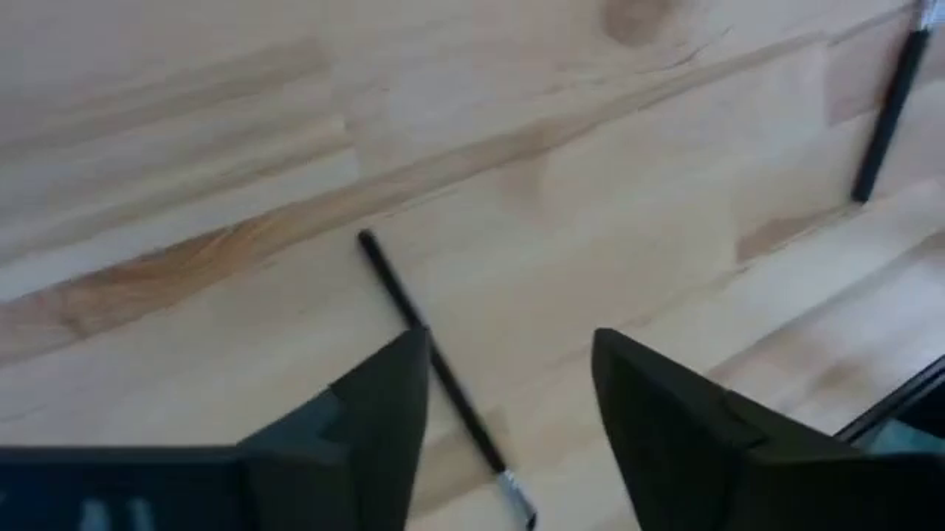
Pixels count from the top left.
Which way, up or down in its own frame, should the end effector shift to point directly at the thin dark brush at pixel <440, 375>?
down
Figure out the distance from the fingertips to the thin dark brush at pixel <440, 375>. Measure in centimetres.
6.5 centimetres
